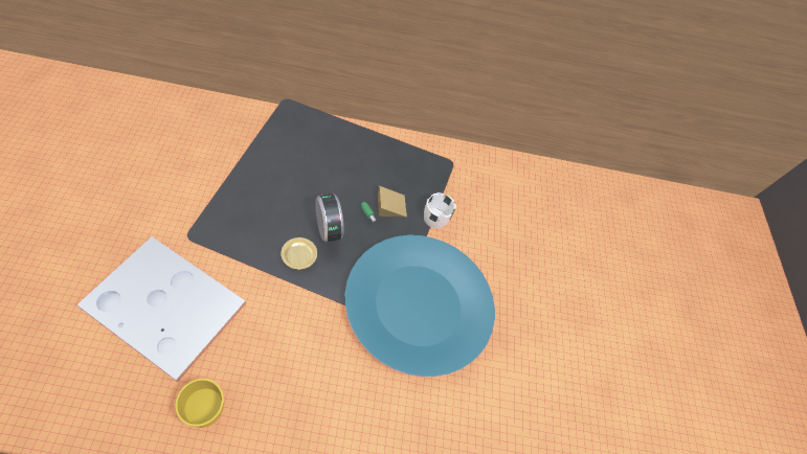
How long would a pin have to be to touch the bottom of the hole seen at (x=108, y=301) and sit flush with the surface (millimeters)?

10 mm

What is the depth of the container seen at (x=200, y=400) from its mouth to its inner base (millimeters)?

34 mm

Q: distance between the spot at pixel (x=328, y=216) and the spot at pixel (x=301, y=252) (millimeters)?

94 mm

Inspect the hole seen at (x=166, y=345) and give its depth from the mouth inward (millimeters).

6 mm

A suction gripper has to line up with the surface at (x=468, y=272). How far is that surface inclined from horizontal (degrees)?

20 deg

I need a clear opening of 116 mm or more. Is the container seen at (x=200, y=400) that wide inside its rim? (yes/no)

no

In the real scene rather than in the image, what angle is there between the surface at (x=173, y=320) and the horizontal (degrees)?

0 deg

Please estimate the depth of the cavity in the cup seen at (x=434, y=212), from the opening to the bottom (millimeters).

43 mm

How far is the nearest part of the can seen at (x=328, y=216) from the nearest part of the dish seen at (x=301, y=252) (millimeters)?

17 mm

